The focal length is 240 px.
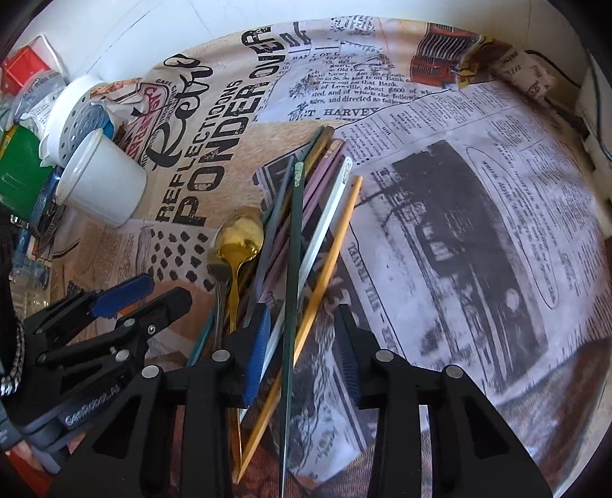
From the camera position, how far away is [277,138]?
0.610 ft

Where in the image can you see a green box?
[19, 176]

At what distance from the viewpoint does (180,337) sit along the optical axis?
15.4cm

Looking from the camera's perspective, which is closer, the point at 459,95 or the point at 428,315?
the point at 428,315

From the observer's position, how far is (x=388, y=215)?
0.137 m

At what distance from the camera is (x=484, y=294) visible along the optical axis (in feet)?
0.350

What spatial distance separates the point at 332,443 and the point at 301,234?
0.133 m

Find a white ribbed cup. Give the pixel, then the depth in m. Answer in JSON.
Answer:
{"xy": [101, 188], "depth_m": 0.170}

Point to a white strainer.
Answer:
(77, 114)

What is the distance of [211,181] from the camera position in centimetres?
19.2

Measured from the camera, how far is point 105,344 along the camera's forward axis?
0.253 ft

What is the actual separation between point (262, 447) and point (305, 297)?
106mm

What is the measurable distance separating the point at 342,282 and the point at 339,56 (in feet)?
0.885

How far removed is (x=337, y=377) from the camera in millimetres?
118

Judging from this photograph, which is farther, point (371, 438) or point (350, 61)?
point (350, 61)

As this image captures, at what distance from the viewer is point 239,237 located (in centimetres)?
14.6

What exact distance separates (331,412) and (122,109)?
1.746 feet

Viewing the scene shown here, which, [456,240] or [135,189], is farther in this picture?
[135,189]

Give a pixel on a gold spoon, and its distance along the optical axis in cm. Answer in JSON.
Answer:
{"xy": [239, 238], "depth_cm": 14.6}

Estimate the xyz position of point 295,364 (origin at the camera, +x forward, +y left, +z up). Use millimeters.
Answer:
(127, 2, -65)

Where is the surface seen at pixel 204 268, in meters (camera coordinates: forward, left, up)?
(0.166, 0.070, -0.011)
